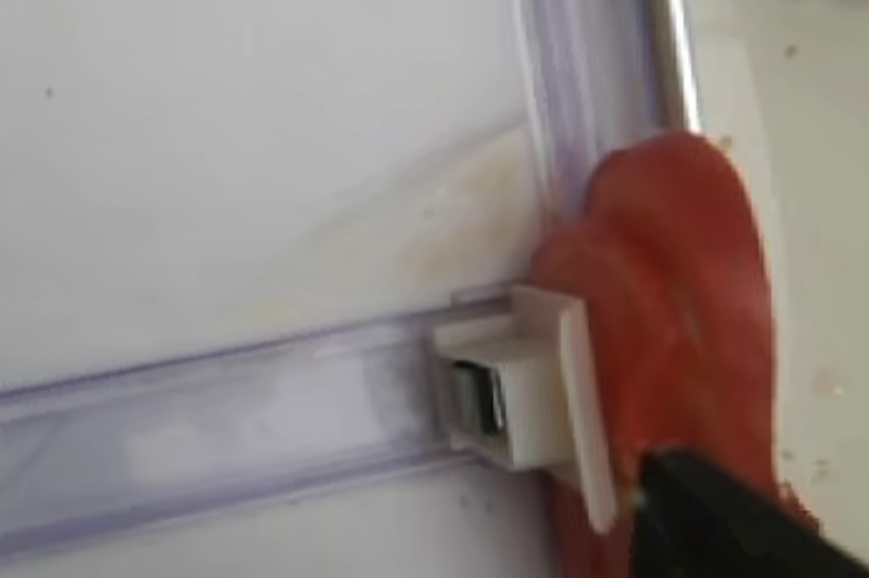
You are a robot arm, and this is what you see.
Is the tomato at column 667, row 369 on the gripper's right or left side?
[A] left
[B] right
[B] right
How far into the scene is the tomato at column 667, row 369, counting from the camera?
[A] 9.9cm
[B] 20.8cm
[B] 20.8cm
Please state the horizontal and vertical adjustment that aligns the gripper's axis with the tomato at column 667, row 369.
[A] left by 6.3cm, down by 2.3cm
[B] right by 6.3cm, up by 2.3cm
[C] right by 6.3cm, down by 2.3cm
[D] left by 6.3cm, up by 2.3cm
[C] right by 6.3cm, down by 2.3cm
